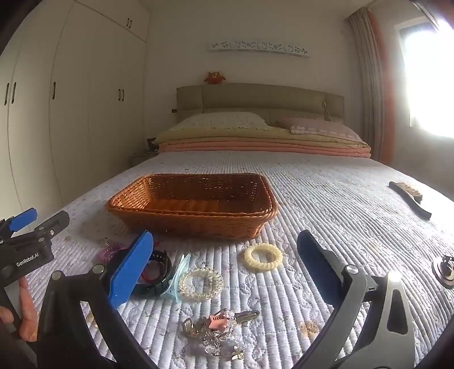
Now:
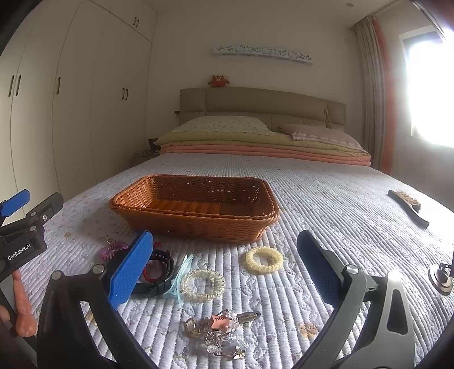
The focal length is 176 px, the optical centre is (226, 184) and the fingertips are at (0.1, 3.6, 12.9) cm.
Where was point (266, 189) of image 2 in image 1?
[263, 184]
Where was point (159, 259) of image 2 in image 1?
[157, 260]
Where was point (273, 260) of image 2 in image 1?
[273, 257]
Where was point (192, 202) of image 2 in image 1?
[189, 200]
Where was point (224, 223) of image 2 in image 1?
[221, 221]
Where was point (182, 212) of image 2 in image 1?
[179, 211]
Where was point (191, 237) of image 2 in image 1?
[189, 236]
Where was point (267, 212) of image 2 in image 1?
[265, 208]
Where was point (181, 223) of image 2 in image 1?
[179, 222]
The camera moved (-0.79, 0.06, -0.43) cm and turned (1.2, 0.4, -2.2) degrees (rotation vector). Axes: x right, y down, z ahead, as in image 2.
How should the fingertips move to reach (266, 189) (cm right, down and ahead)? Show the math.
In image 1: (263, 184)
Lens distortion: small
Without the rotation = (263, 184) rotated by (-1.2, -0.4, 2.2) degrees = (262, 189)
Shift in x = 262 - 266 = -4 px, too small to triangulate
Depth by eye ≈ 32.7 cm
Right of the camera = (x - centre x) * depth / focal length = (266 - 226) * 32.7 / 176 = 7.4 cm
Down from the camera = (y - centre y) * depth / focal length = (189 - 184) * 32.7 / 176 = 0.9 cm
Offset = (right, down, depth) - fingertips = (7.4, 0.9, 32.7) - (0.1, 3.6, 12.9) = (7.3, -2.7, 19.8) cm
Between the fingers? no
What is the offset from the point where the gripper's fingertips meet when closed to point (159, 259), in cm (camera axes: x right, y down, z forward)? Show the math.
In image 1: (157, 260)
Lens distortion: too large to triangulate
Depth by eye ≈ 20.9 cm
Right of the camera ≈ -8.9 cm
Down from the camera ≈ 10.1 cm
Offset = (right, down, depth) - fingertips = (-8.9, 10.1, 20.9) - (0.1, 3.6, 12.9) = (-9.0, 6.5, 8.0) cm
Between the fingers? no
